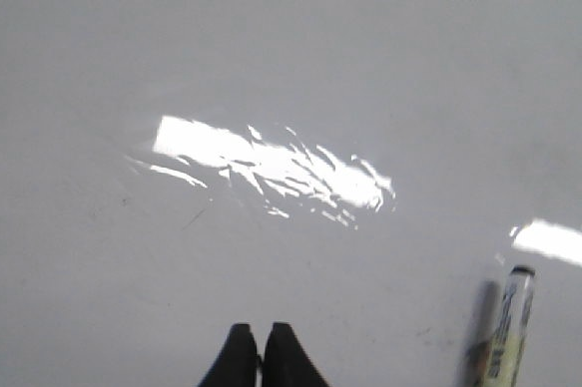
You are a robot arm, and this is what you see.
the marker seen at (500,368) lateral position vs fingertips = 0.144 m right
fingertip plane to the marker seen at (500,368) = 0.147 m
